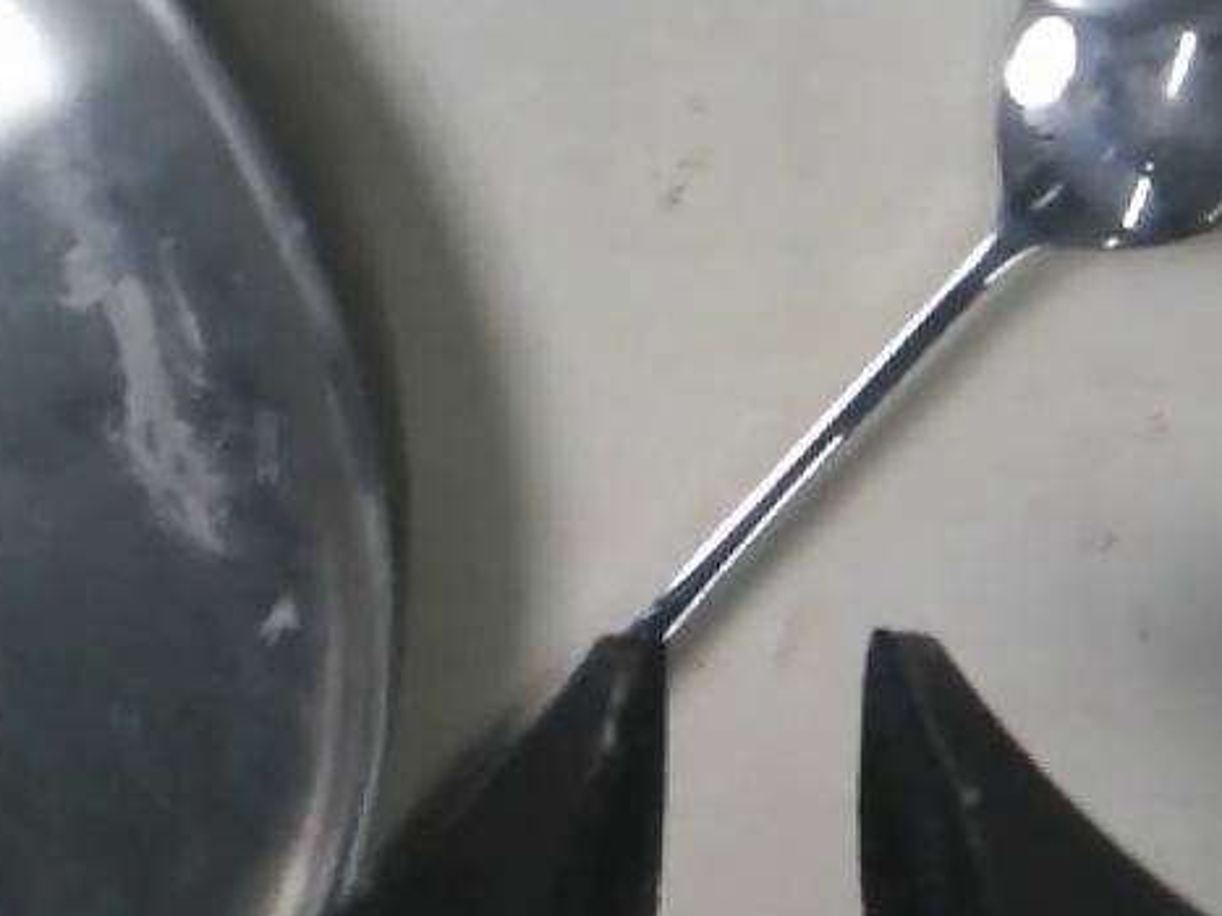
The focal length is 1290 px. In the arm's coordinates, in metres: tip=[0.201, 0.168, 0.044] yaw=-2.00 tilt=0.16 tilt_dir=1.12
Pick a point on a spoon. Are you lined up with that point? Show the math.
Spoon: at (1210, 19)
Where the gripper would land: (829, 485)
Offset right in the picture ≈ 0.039 m
Offset up in the picture ≈ 0.061 m
Picture right, in the arm's axes = (cos(yaw), sin(yaw)) = (cos(-2.00), sin(-2.00)) = (-0.416, -0.909)
Picture up, in the arm's axes = (-sin(yaw), cos(yaw)) = (0.909, -0.416)
Move = offset right · picture right + offset up · picture up = 0.039 · (-0.416, -0.909) + 0.061 · (0.909, -0.416) = (0.039, -0.061) m
Target = tip + move = (0.201, 0.168) + (0.039, -0.061) = (0.240, 0.107) m
Length of the move = √(0.039² + (-0.061)²) = 0.072 m
Lined up (within 0.02 m)? 0.072 ≥ 0.02, so no
